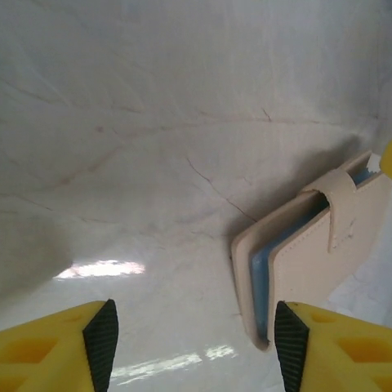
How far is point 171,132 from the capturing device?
113 mm

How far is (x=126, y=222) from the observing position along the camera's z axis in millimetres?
113

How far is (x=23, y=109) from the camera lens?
84 millimetres

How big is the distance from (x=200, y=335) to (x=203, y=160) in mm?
86

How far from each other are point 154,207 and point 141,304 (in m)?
0.041

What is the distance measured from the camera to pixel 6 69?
0.080 metres

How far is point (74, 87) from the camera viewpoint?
91 mm

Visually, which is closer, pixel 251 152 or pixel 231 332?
pixel 251 152

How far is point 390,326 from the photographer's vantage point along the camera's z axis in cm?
33.5

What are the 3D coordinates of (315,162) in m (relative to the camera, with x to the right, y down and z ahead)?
(0.063, -0.018, 0.170)

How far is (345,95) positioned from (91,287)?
155 mm

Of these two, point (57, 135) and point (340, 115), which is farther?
point (340, 115)

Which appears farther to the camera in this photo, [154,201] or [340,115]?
[340,115]

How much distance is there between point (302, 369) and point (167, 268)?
6.9 cm

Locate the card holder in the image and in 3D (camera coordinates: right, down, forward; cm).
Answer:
[313,261], at (5.7, 3.2, 15.7)

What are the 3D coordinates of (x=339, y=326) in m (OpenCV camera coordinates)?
(0.033, 0.030, 0.073)

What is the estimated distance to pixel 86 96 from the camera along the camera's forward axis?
0.093 meters

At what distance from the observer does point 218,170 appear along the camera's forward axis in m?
0.131
